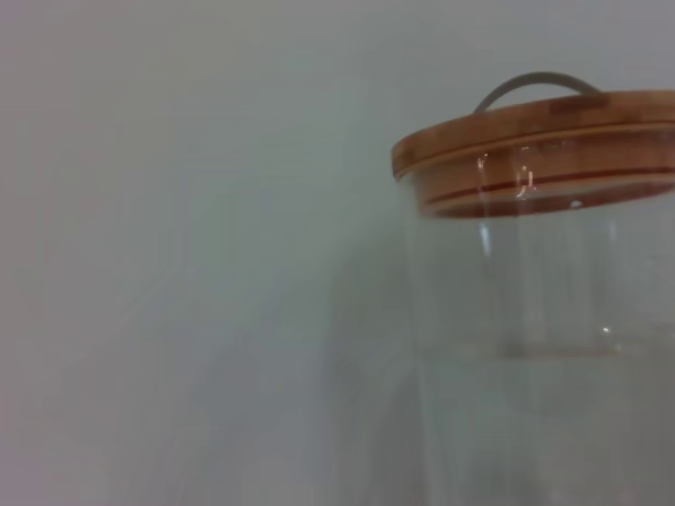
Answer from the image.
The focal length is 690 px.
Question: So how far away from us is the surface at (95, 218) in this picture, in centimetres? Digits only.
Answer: 44

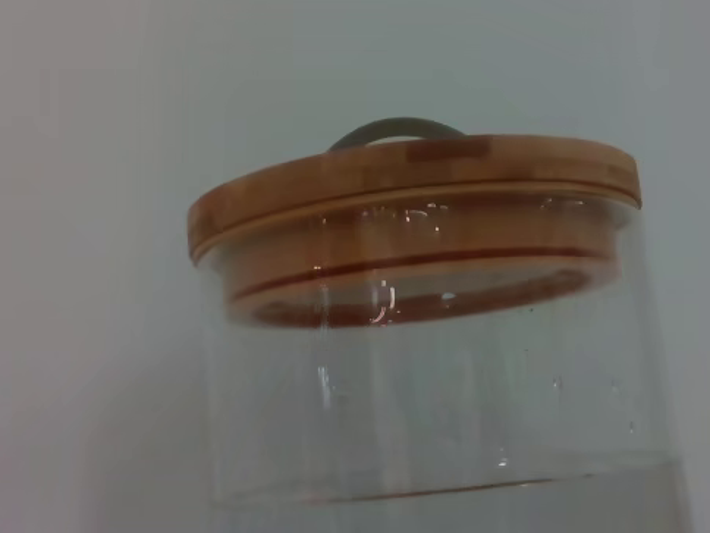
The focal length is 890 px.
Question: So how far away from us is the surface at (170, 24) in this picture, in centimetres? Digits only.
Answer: 42

